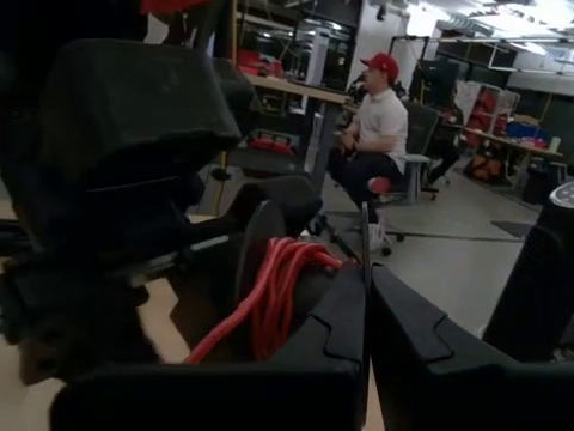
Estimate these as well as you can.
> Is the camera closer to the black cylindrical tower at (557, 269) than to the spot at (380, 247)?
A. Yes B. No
A
